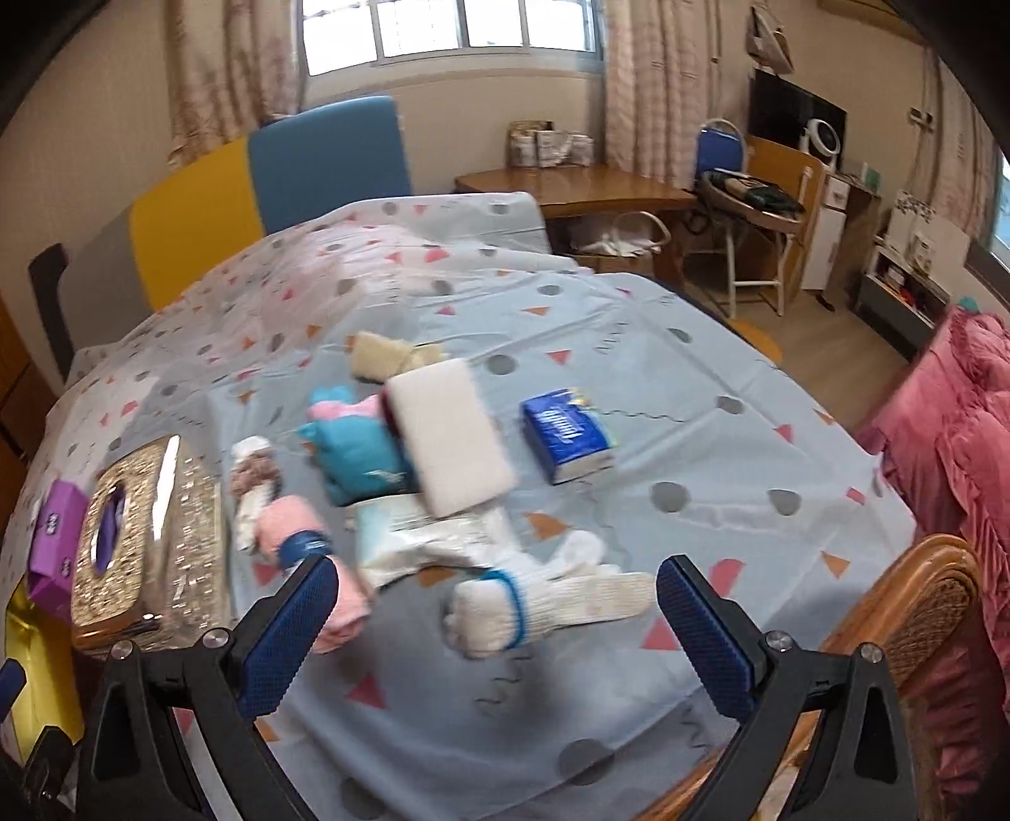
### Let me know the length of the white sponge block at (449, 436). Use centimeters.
I make the white sponge block at (449, 436) about 9.9 centimeters.

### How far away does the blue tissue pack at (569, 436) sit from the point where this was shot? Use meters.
I'd say 0.288 meters.

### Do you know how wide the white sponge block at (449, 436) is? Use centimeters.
6.0 centimeters or so.

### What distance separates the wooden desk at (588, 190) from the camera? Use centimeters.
Somewhere near 80.1 centimeters.

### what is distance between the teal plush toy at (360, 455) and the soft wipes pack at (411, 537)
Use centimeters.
7.1 centimeters

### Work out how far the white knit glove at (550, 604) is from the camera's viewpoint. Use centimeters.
19.4 centimeters.

